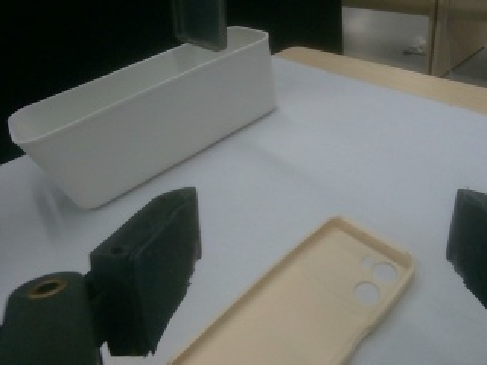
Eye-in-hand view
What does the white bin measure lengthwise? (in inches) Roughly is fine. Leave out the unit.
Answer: 10
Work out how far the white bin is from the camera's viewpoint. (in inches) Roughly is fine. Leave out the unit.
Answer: 12
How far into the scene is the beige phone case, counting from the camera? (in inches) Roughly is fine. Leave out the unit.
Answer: 9
